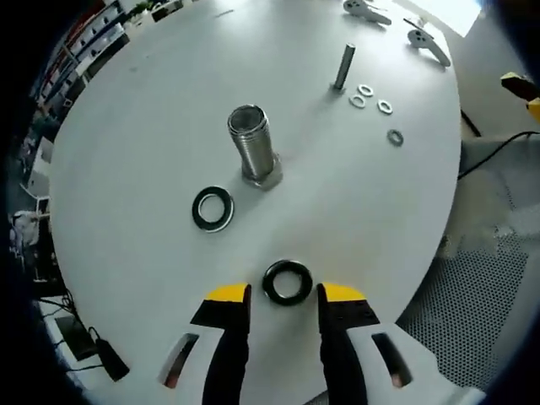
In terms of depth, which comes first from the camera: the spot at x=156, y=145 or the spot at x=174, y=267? spot at x=174, y=267
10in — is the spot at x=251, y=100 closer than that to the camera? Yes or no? yes
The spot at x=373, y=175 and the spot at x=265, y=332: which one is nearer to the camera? spot at x=265, y=332
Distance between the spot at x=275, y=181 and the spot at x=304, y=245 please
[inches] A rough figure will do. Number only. 2
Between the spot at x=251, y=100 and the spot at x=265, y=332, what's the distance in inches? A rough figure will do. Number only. 8
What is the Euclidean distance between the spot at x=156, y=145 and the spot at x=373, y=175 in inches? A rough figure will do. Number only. 8
